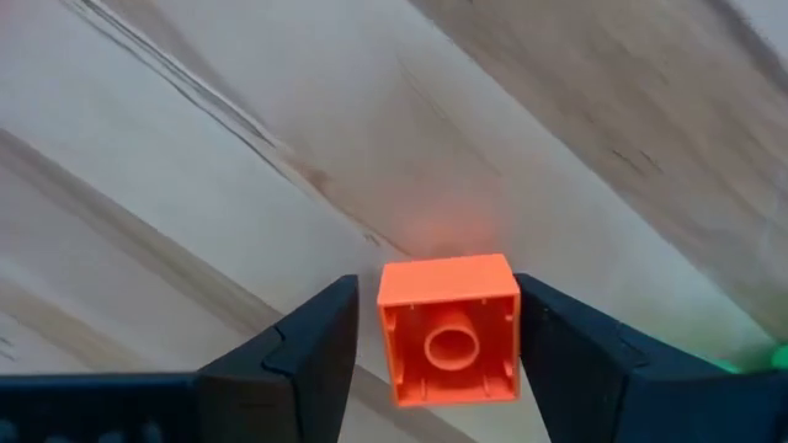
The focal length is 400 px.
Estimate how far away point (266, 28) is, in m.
0.096
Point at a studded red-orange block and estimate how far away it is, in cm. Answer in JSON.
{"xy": [450, 297], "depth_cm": 8.6}
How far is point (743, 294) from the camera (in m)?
0.119
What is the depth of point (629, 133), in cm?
10.3
